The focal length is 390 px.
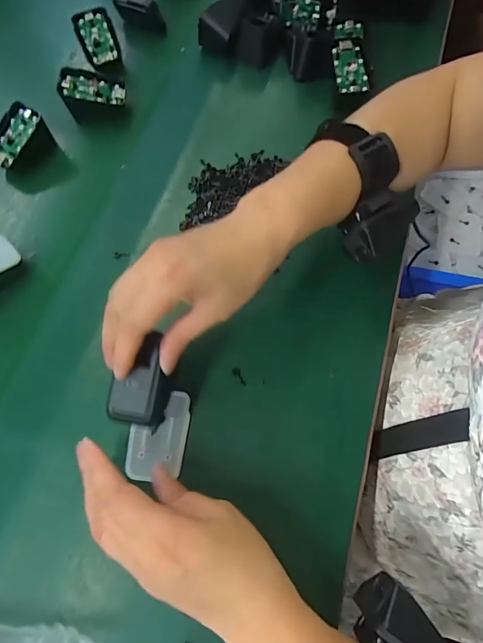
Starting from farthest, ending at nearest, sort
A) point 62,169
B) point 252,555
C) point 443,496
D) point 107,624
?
point 62,169
point 443,496
point 107,624
point 252,555

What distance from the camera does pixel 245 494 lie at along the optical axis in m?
0.30

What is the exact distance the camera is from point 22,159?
1.345ft

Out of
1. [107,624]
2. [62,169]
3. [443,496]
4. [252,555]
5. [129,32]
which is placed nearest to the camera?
[252,555]

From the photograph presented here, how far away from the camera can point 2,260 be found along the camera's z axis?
34.9cm

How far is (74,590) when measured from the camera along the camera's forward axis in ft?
0.90

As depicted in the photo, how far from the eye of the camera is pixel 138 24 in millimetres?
495

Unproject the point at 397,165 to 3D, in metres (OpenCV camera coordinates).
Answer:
(0.114, -0.114, 0.286)

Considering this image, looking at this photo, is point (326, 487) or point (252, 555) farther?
point (326, 487)

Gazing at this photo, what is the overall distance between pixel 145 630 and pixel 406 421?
24.6 cm

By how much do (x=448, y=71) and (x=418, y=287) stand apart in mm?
319

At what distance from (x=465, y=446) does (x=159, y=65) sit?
20.77 inches

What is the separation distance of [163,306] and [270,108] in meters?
0.34

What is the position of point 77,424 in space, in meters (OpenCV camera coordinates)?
(-0.133, 0.084, 0.317)

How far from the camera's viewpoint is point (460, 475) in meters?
0.29

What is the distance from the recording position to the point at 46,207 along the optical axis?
40.7 centimetres

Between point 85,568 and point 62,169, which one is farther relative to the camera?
point 62,169

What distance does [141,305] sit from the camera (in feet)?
0.77

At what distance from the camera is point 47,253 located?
37.9 cm

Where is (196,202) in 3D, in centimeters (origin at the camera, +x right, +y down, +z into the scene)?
(-4.5, -12.0, 39.3)

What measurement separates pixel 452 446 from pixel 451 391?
0.04 metres

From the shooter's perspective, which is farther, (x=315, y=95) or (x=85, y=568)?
(x=315, y=95)

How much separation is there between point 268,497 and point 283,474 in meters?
0.02
